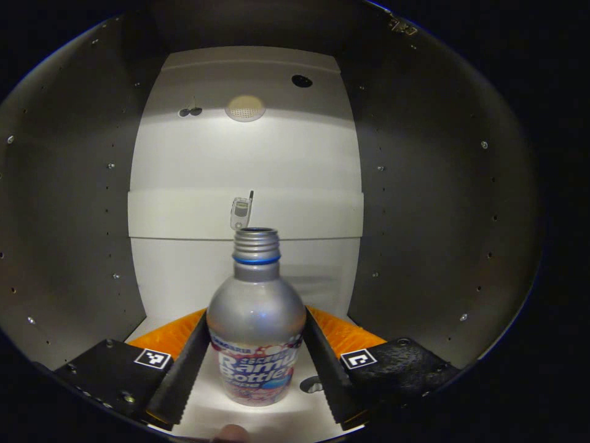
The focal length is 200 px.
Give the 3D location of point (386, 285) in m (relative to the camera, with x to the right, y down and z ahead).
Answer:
(0.117, 0.087, 0.215)

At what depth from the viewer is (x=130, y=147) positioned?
18.5 centimetres

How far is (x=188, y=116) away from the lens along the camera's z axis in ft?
0.701

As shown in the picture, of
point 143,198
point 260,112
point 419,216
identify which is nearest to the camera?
point 419,216

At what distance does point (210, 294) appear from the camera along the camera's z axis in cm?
22.8

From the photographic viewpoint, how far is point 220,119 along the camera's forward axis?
0.225m

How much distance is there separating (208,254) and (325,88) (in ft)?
1.159

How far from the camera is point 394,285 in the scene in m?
0.200

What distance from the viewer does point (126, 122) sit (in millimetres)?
159

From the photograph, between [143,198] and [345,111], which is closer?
[143,198]

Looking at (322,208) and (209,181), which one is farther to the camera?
(322,208)

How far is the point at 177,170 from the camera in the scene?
213 millimetres

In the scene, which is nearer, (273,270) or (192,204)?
(273,270)

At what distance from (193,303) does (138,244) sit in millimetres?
120

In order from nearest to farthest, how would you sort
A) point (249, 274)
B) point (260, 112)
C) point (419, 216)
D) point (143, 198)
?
point (249, 274), point (419, 216), point (143, 198), point (260, 112)

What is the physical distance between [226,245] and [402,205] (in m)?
0.216

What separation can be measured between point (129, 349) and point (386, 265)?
0.259 metres

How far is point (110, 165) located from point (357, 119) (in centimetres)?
35.8

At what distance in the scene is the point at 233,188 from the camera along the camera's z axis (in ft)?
0.758

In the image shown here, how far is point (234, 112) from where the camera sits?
0.230 m

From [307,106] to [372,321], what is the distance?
1.197 ft

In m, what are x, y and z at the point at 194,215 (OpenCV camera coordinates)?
(-0.123, -0.009, 0.219)

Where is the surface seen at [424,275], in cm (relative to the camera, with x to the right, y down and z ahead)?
(13.2, 5.9, 15.9)
